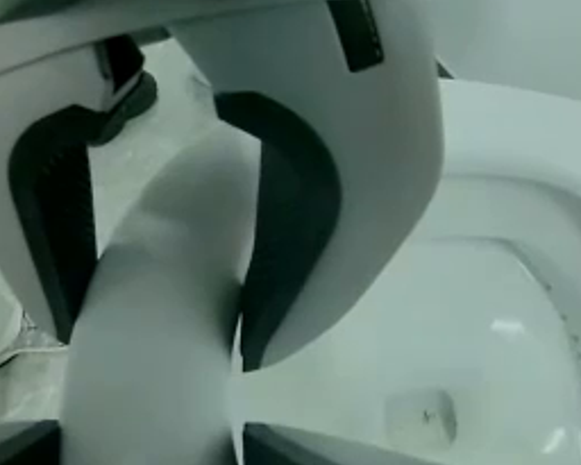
Estimate depth: pixel x=57, y=323. Roughly is fine. -> 94 millimetres
Depth to pixel x=355, y=411, please. Roughly is fine. -> 362 millimetres
From the camera, how far is pixel x=139, y=463? Roughly is fine. -> 57 millimetres
